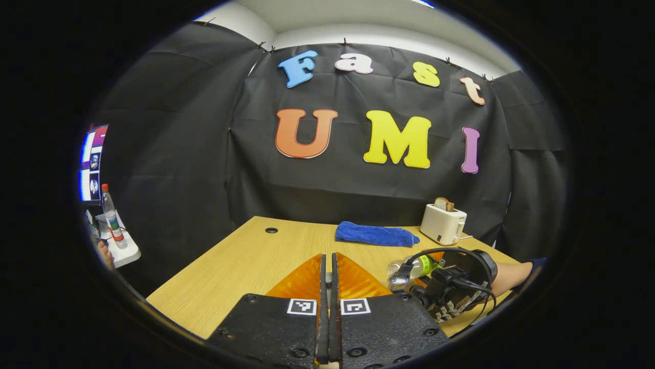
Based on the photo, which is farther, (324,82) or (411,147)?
(324,82)

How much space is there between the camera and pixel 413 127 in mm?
676

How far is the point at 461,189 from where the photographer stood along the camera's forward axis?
2.170 feet

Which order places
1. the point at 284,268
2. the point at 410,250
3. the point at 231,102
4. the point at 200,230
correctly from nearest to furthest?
1. the point at 284,268
2. the point at 410,250
3. the point at 200,230
4. the point at 231,102

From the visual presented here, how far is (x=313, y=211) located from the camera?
0.748 m

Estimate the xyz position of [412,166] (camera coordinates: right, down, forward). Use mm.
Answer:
(402, -110, 689)

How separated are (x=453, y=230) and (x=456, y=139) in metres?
0.545

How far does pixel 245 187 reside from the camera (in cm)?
76.3

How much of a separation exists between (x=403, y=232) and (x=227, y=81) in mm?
1226

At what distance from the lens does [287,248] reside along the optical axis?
484 millimetres

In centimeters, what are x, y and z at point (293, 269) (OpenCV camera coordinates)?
(-8.9, 24.5, 37.6)

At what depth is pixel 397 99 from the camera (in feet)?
2.229

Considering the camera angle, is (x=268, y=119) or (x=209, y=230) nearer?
(x=209, y=230)

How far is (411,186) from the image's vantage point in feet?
2.277

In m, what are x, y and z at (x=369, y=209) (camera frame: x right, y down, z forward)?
(0.195, 0.116, 0.725)

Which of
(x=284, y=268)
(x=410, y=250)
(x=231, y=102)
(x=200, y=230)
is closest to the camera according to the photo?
(x=284, y=268)

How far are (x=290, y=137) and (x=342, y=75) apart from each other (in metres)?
0.514

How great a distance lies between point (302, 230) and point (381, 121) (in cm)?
67.0

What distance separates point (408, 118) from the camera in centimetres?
67.8

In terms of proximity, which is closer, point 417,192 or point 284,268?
point 284,268

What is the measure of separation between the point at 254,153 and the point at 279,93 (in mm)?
427

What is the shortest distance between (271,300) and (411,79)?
3.649 ft

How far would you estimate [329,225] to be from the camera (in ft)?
2.405
